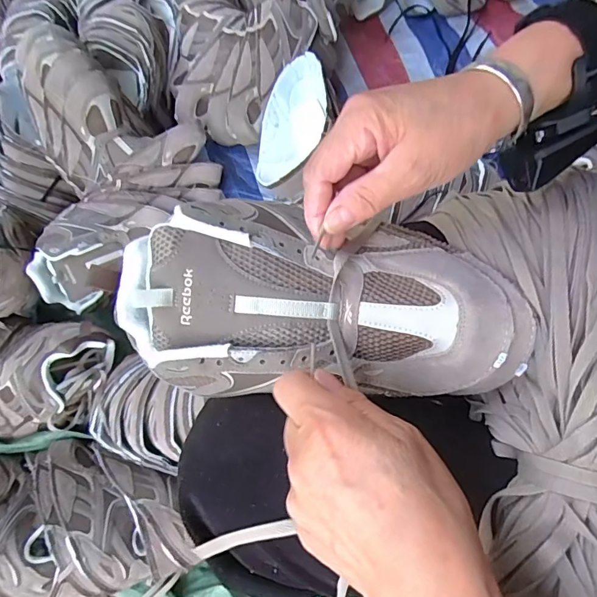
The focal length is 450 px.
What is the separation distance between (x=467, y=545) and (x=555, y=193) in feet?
0.767

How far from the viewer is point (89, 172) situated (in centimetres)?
75.9

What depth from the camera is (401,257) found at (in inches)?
11.64

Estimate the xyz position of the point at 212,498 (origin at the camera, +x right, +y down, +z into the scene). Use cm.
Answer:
(-5.4, 12.5, 28.3)

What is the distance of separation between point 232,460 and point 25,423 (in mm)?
604

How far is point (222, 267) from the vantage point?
0.273 metres

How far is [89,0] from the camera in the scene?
0.841 meters

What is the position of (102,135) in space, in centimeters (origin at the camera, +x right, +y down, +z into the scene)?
(-32.0, -26.6, 73.7)

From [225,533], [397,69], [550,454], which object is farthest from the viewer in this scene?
[397,69]

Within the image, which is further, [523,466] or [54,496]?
[54,496]

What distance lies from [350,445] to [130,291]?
200mm

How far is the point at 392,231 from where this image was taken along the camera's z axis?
320mm

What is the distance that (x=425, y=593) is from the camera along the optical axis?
173 millimetres

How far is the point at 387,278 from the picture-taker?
0.285 meters

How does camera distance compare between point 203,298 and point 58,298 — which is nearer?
point 203,298

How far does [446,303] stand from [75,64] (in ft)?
2.290

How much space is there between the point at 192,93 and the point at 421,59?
481 mm

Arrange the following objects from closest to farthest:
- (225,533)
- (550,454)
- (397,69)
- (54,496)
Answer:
1. (550,454)
2. (225,533)
3. (54,496)
4. (397,69)

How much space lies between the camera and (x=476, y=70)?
0.803ft

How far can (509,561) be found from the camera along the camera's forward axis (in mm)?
243

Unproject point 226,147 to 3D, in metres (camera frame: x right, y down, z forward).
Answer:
(-0.145, -0.306, 0.912)

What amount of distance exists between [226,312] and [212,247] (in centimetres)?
4.2

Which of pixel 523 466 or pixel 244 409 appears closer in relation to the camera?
pixel 523 466
